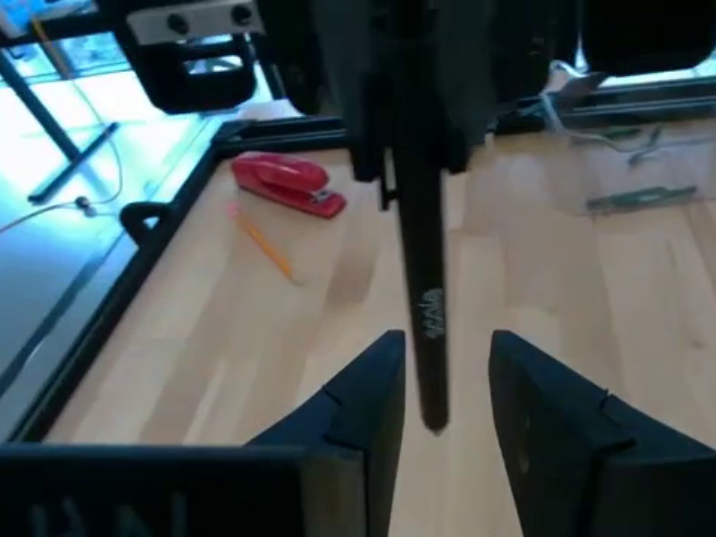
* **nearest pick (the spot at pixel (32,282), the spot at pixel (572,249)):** spot at pixel (572,249)
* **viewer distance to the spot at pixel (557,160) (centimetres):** 59.1
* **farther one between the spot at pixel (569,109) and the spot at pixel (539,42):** spot at pixel (569,109)
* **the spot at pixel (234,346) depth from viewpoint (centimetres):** 50.7
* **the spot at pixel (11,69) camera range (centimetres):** 262.9
